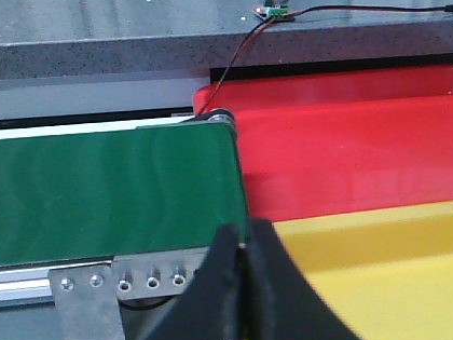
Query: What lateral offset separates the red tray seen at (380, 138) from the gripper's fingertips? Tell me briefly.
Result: Around 135 millimeters right.
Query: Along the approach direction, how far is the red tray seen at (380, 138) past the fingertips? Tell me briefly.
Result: The red tray seen at (380, 138) is 395 millimeters ahead.
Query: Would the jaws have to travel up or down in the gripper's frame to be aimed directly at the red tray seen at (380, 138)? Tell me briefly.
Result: Shift down.
